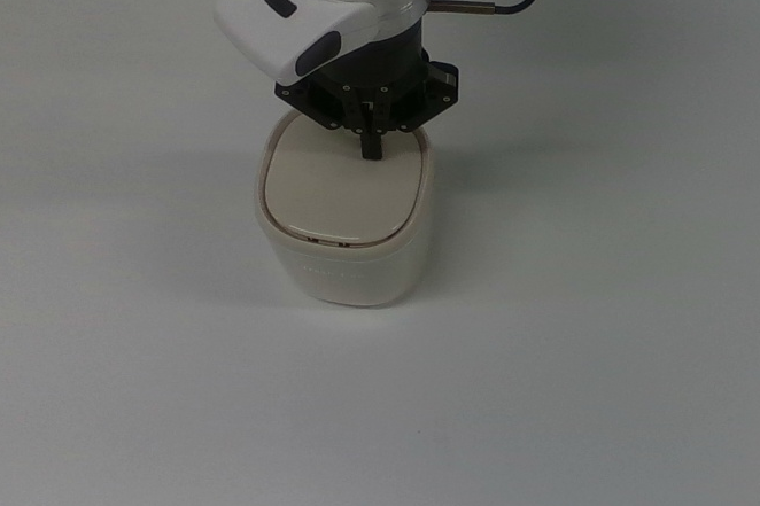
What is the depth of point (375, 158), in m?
0.77
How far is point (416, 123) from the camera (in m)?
0.72
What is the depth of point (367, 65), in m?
0.63
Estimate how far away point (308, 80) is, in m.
0.69
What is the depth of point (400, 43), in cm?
62.2
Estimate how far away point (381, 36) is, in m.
0.59
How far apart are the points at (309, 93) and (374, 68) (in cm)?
9.4
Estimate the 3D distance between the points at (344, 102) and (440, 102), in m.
0.07
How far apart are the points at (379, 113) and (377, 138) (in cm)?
4.1
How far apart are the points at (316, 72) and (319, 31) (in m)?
0.12
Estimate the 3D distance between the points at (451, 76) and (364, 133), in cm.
8.1
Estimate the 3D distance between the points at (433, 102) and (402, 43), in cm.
8.6
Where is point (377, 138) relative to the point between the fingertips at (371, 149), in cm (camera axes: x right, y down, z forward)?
0.8, -0.7, -3.5
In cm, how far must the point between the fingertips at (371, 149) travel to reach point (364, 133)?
4.2
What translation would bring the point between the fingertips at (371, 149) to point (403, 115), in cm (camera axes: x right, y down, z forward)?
2.8, -2.2, -4.8
